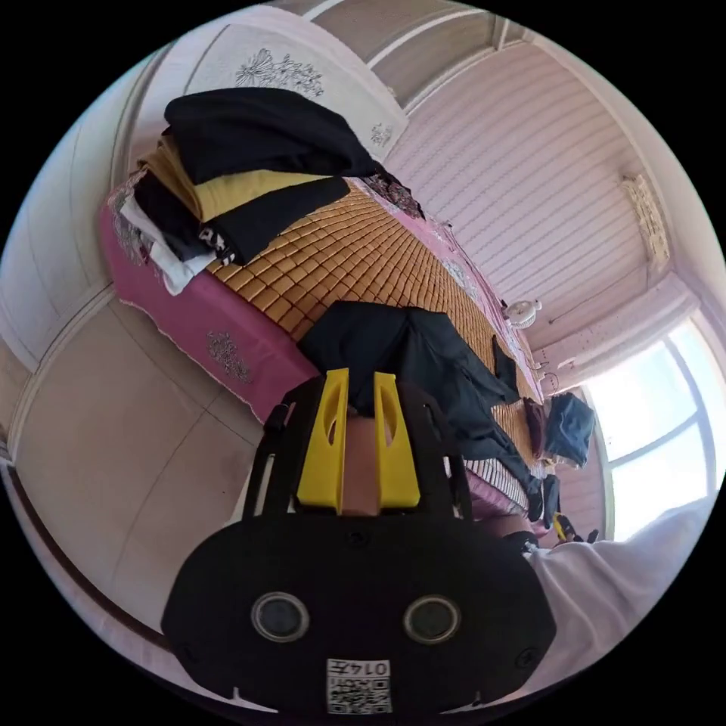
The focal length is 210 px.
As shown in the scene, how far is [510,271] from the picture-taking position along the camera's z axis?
1.57 metres

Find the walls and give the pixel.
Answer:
(529, 190)

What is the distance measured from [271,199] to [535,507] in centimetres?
102.7

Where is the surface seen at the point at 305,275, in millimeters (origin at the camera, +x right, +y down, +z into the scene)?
(-92, -147, 306)

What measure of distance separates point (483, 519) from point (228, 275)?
87.1cm

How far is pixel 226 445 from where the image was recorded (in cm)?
53.0

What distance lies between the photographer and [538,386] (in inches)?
51.05

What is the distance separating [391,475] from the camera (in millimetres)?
67

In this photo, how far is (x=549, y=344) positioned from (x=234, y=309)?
2.75 meters

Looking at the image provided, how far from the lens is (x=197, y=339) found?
330 millimetres

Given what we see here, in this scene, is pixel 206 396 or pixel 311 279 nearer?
pixel 311 279

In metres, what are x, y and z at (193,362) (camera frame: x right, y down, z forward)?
(-0.547, -0.023, 0.547)

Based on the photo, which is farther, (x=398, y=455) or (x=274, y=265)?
(x=274, y=265)

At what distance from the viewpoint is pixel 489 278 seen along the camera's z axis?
1.70 meters

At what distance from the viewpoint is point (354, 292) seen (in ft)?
1.17

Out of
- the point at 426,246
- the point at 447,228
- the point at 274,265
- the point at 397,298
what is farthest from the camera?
the point at 447,228

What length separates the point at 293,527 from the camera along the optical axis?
0.05m

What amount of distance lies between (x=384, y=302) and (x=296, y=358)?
0.22m
